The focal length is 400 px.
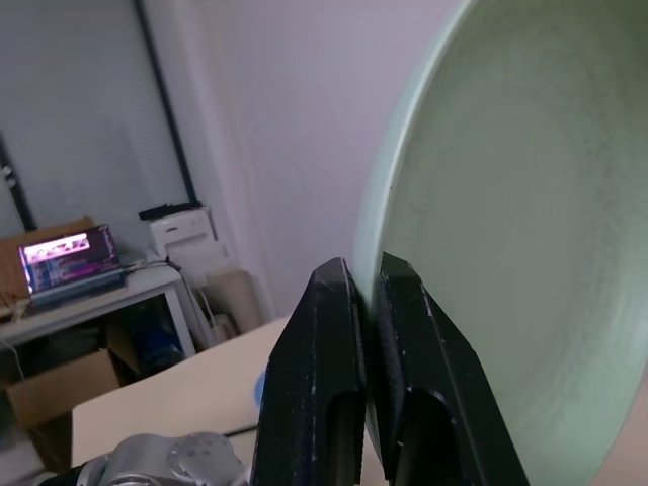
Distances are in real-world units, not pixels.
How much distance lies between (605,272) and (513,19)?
0.12 m

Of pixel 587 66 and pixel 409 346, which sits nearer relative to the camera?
pixel 409 346

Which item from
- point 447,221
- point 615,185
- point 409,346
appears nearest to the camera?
point 409,346

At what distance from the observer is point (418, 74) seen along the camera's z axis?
0.07 m

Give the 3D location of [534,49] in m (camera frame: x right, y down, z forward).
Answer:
(0.064, -0.058, 0.117)

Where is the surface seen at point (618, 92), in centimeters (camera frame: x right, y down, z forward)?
(10.9, -5.5, 14.4)

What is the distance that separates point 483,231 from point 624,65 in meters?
0.08

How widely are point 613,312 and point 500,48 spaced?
0.12 metres

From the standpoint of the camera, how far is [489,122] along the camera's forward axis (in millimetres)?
116

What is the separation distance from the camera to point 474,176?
117 millimetres

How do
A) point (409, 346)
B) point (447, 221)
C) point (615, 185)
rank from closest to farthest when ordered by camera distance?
point (409, 346)
point (447, 221)
point (615, 185)

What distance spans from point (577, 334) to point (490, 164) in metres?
0.09

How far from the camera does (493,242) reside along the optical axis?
0.13 m

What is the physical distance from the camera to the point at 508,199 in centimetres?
12.8

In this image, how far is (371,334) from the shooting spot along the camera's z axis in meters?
0.07

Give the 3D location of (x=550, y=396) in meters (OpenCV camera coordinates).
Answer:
(0.090, 0.060, 0.154)

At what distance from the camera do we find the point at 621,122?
0.15m

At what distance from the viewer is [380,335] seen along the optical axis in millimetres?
71

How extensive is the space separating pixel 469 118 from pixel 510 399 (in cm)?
10.3

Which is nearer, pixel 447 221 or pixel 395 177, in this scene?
pixel 395 177

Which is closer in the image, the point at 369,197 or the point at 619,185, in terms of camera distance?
the point at 369,197

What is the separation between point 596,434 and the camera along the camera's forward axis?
0.496 ft
